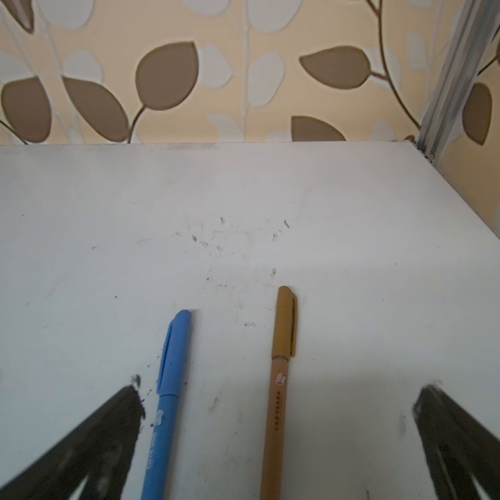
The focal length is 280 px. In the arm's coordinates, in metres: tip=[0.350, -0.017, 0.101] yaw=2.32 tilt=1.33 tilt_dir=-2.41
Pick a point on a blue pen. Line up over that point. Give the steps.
Blue pen: pixel (175, 348)
Going straight down, the gripper lands at: (269, 471)
Error right in the image ≈ -0.066 m
Error up in the image ≈ 0.064 m
Image right, in the arm's axes = (cos(yaw), sin(yaw)) = (cos(2.32), sin(2.32)) = (-0.681, 0.732)
Image up, in the arm's axes = (-sin(yaw), cos(yaw)) = (-0.732, -0.681)
Move = error right × image right + error up × image up = -0.066 × (-0.681, 0.732) + 0.064 × (-0.732, -0.681) = (-0.002, -0.092) m
Target = tip + move = (0.350, -0.017) + (-0.002, -0.092) = (0.348, -0.109) m
Length of the move = √((-0.002)² + (-0.092)²) = 0.092 m
Lined up to begin with (within 0.02 m)? 0.092 ≥ 0.02, so no
